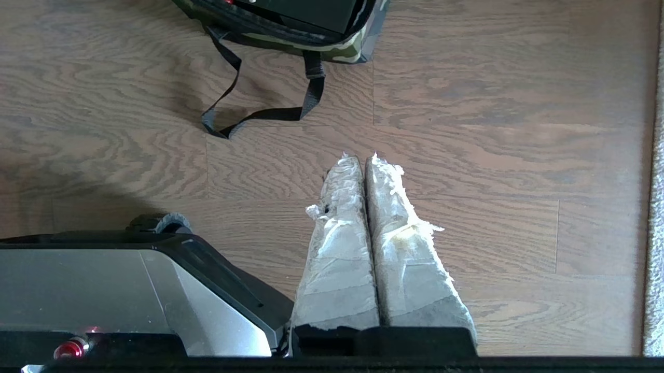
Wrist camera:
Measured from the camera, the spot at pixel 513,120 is 0.561 m away.
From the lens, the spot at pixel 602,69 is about 0.545 m away.
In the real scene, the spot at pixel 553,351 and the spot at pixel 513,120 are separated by 0.421 m, point to point.
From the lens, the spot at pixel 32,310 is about 0.378 m away.
